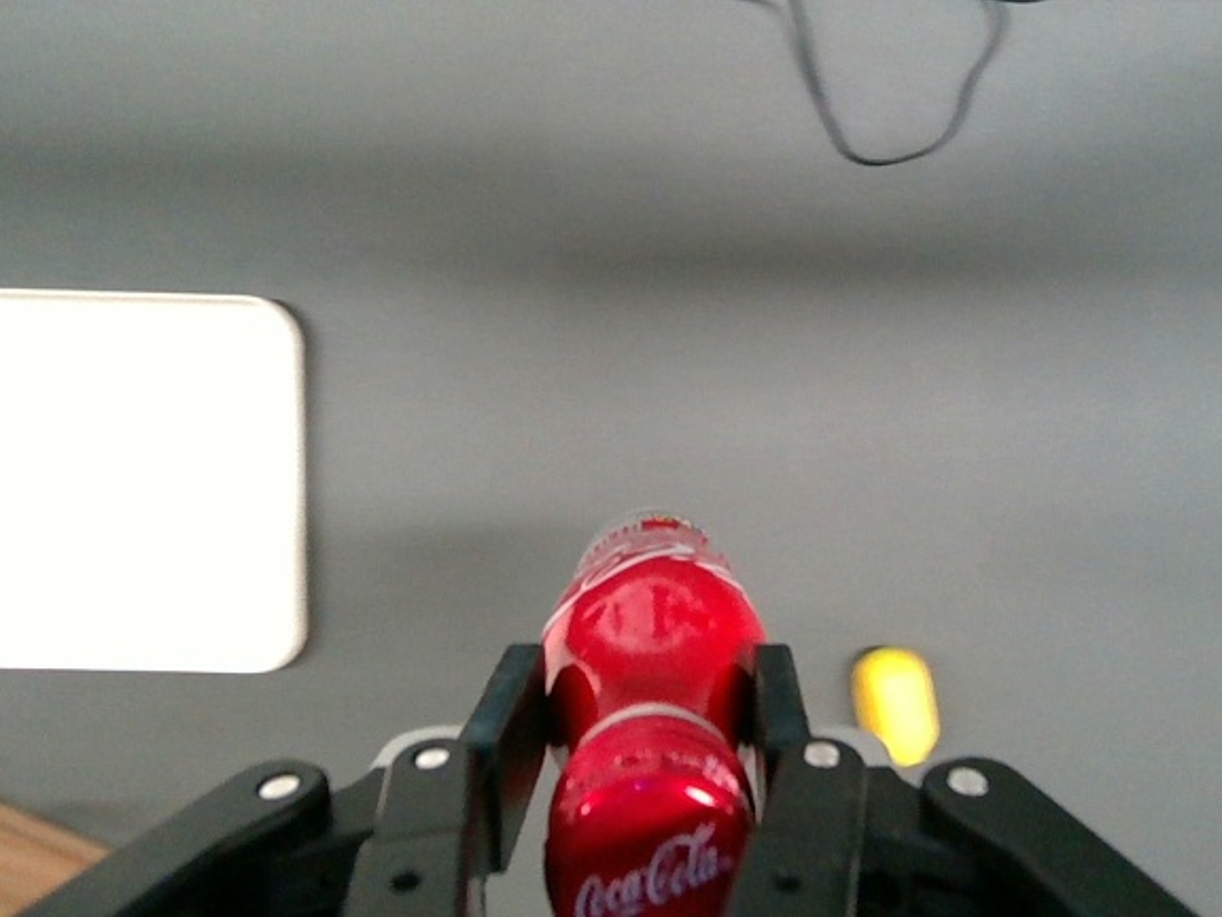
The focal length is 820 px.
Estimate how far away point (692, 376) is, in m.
0.577
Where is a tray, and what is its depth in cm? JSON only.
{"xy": [143, 480], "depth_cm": 56.8}
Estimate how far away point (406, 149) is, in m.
0.560
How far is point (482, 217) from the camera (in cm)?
56.5
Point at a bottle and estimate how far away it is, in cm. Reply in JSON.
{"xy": [648, 646], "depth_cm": 14.1}
